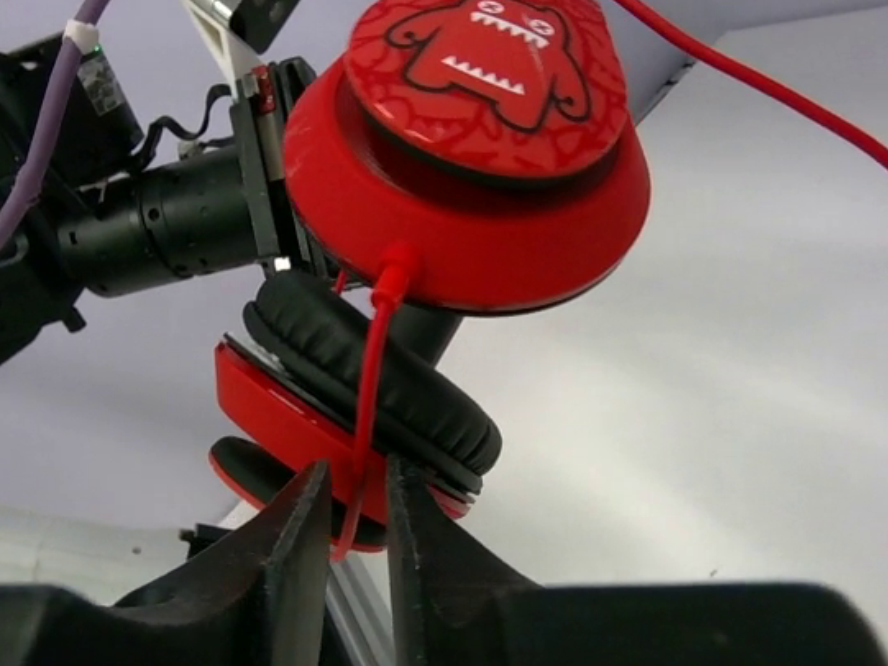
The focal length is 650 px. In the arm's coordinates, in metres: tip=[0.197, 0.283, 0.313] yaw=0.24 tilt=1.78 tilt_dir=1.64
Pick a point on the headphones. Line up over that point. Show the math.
Headphones: pixel (466, 168)
Where the gripper would land: (357, 474)
Error right in the picture ~ 0.059 m
Error up in the picture ~ 0.008 m
Picture right, in the arm's axes = (cos(yaw), sin(yaw)) = (cos(0.24), sin(0.24)) = (0.971, 0.238)
Picture up, in the arm's axes = (-sin(yaw), cos(yaw)) = (-0.238, 0.971)
Move = error right * picture right + error up * picture up = 0.059 * (0.971, 0.238) + 0.008 * (-0.238, 0.971) = (0.055, 0.022) m
Target = tip + move = (0.197, 0.283) + (0.055, 0.022) = (0.252, 0.305) m
Distance to move = sqrt(0.055**2 + 0.022**2) = 0.059 m
Lined up to begin with (within 0.02 m)? 0.059 >= 0.02, so no
